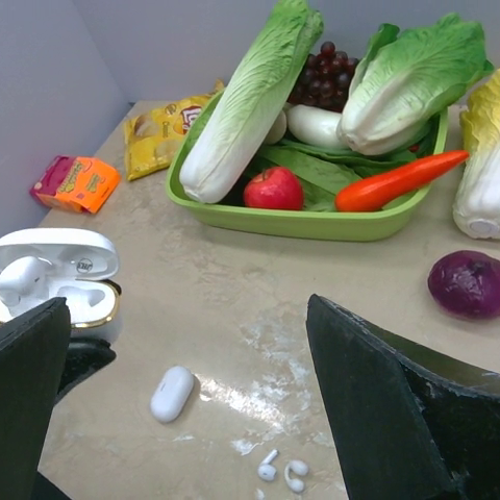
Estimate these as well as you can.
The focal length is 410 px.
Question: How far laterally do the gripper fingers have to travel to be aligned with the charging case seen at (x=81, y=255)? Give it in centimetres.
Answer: 4.2 centimetres left

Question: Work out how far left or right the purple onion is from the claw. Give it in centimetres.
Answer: 27.2 centimetres right

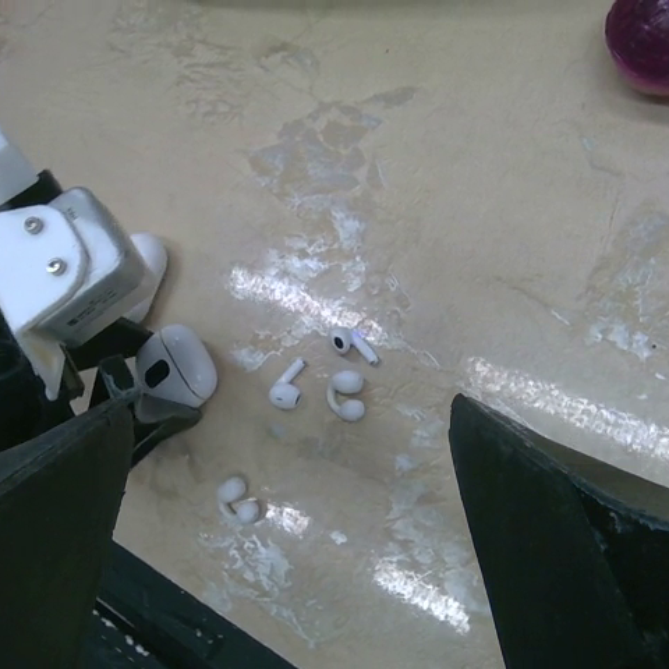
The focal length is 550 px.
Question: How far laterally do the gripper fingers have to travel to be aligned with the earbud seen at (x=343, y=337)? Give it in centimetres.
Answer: 2.9 centimetres right

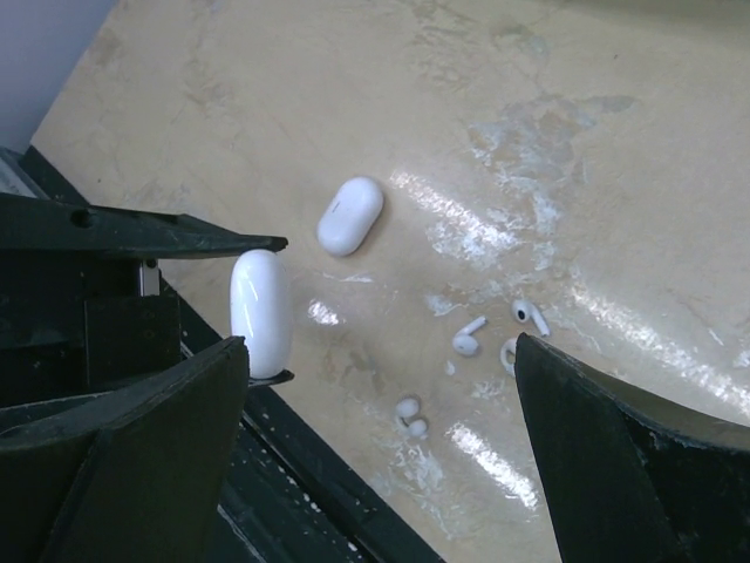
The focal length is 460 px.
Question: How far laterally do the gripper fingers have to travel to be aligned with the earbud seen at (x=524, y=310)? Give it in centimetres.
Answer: 9.5 centimetres right

